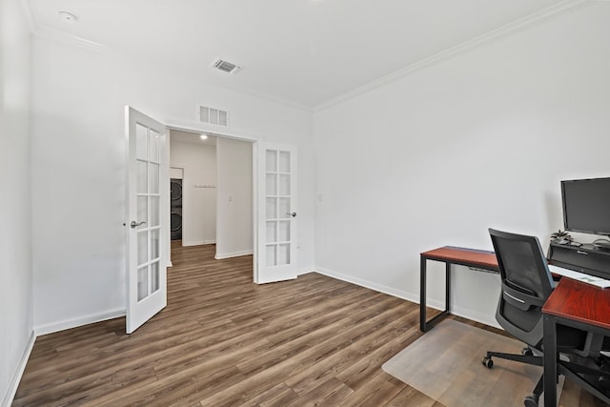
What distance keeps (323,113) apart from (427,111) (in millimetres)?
1821

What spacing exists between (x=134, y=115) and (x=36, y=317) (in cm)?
205

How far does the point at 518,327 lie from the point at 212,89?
3.91 meters

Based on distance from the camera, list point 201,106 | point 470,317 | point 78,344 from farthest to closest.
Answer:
1. point 201,106
2. point 470,317
3. point 78,344

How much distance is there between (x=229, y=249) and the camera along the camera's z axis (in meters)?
5.80

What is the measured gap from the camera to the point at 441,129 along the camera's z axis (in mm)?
2949

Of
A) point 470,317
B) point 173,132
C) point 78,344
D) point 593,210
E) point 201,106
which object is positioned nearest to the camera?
point 593,210

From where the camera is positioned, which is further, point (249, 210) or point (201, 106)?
point (249, 210)

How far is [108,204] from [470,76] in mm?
3945

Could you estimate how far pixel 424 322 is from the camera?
2.48 meters

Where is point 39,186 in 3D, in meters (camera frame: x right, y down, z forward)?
(-2.43, -0.16, 2.45)

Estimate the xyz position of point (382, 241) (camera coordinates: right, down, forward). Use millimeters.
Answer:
(1028, 504, 3541)

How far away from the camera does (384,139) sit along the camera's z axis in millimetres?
3521

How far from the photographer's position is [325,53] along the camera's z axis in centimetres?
290

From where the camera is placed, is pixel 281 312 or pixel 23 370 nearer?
pixel 23 370

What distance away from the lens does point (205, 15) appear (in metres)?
2.29

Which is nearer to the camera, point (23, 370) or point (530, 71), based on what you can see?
point (23, 370)

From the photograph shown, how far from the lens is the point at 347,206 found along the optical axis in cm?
404

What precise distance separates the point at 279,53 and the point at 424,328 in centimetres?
313

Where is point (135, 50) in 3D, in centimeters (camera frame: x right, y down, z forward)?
(-180, -162, 284)

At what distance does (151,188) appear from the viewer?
2898 millimetres

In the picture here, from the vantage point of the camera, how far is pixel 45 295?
2477mm

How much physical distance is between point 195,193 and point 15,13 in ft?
17.8
